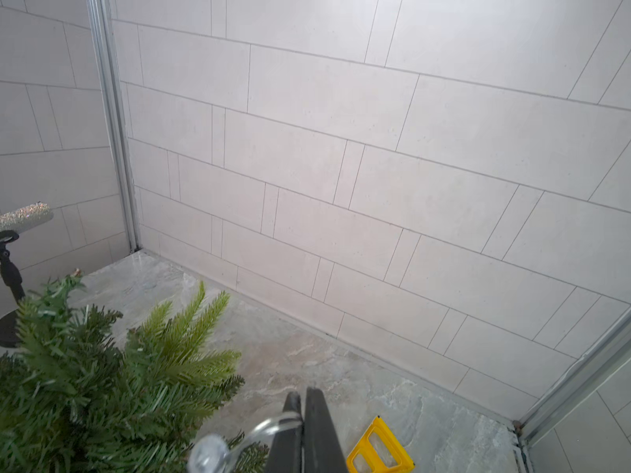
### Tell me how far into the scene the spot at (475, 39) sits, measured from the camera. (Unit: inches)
17.1 inches

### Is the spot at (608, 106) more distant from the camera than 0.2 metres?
Yes

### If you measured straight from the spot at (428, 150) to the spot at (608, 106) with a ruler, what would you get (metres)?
0.237 metres

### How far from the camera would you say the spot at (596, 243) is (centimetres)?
47.7 centimetres

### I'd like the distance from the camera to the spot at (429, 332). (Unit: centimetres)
63.4 centimetres

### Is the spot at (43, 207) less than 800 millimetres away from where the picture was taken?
Yes

